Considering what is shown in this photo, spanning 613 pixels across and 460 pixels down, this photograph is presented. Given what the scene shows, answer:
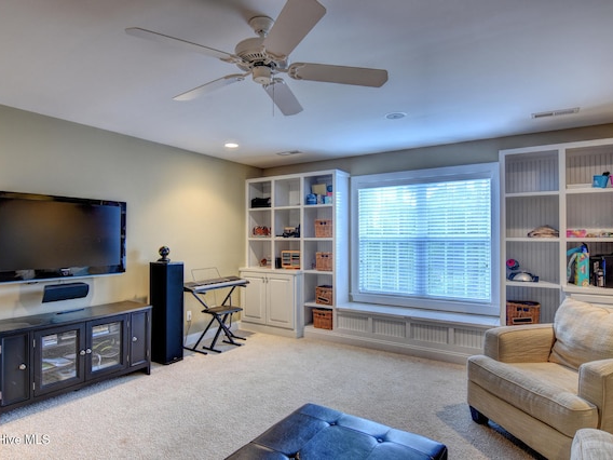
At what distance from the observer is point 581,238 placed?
342 centimetres

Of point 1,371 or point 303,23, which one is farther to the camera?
point 1,371

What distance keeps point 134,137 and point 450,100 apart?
318cm

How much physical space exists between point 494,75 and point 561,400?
78.8 inches

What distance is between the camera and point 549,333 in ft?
9.03

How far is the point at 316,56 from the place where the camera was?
2.21m

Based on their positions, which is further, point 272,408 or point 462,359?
point 462,359

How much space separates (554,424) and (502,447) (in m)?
0.46

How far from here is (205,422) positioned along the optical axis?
265cm

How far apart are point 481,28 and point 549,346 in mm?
2209

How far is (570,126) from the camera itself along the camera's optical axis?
12.1 feet

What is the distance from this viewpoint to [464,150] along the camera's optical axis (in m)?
4.32

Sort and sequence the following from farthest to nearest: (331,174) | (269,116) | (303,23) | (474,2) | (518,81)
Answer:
(331,174), (269,116), (518,81), (474,2), (303,23)

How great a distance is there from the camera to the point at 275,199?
17.4 feet

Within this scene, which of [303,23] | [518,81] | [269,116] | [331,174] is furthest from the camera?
[331,174]

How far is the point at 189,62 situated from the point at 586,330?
3.08m

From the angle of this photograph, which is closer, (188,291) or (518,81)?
(518,81)

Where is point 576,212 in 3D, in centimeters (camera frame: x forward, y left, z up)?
(373, -267, 18)

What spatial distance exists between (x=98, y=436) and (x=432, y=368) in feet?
9.76

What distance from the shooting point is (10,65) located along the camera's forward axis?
7.47 feet

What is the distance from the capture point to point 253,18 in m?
1.81

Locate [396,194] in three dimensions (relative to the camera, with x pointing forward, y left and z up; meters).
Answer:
(4.78, -1.15, 0.45)

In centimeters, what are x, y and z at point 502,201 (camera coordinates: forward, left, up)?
(372, -194, 28)
